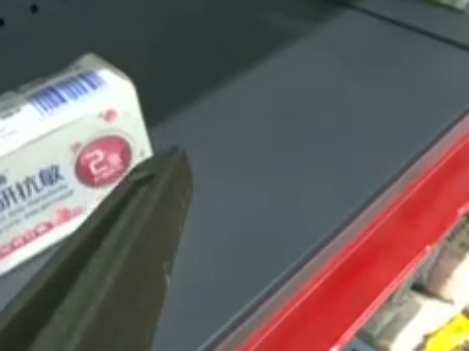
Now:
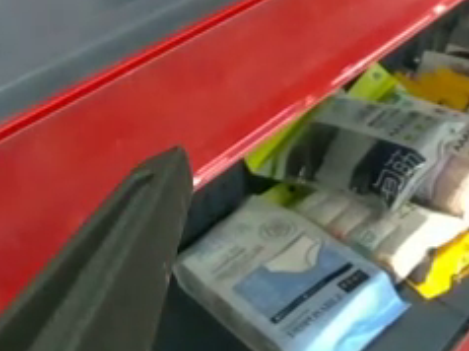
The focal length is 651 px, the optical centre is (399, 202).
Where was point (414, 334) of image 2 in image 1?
out of view
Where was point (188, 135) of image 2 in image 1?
out of view
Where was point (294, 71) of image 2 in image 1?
[326, 334]
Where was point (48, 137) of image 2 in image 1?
out of view
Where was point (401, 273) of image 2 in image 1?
out of view
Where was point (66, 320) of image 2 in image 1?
on the gripper
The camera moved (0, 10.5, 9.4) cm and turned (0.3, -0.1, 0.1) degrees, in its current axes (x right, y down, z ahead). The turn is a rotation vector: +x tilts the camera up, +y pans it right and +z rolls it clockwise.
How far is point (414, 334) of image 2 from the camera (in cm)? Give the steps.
In image 1: out of view, so can't triangulate
Depth ~ 59.9 cm
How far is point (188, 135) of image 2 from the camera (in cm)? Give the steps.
In image 1: out of view, so can't triangulate
Depth ~ 18.2 cm
